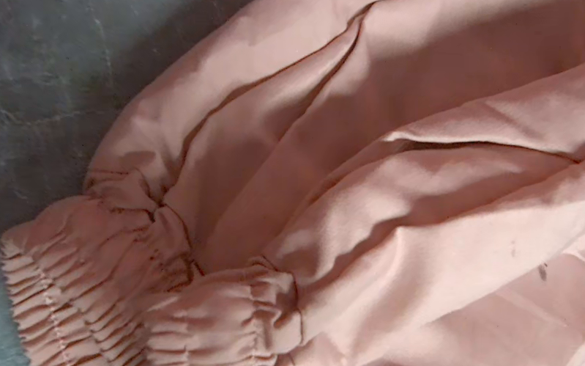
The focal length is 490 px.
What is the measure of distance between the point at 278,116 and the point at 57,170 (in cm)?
7.9

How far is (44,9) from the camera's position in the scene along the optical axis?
0.161 metres

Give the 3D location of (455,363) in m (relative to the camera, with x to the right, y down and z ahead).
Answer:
(0.063, 0.066, 0.193)

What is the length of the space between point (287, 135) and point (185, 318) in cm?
8.0

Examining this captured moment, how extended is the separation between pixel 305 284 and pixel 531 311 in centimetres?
13.7

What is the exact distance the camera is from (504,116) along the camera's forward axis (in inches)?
7.47

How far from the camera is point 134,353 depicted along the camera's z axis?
0.439ft

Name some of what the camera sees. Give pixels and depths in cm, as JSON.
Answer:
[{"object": "pink shorts", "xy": [487, 224], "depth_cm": 16.6}]

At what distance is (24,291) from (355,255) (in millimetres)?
100

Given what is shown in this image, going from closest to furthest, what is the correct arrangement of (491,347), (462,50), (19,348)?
(19,348)
(491,347)
(462,50)

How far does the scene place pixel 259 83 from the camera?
7.24 inches

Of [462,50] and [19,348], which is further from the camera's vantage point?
[462,50]

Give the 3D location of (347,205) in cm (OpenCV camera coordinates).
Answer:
(1.6, 0.6, 15.1)

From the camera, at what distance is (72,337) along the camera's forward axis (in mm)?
144

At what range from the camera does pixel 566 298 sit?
0.244 m

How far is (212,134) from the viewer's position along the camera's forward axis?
0.569 feet

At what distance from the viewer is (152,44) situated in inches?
7.07

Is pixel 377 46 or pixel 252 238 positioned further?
pixel 377 46
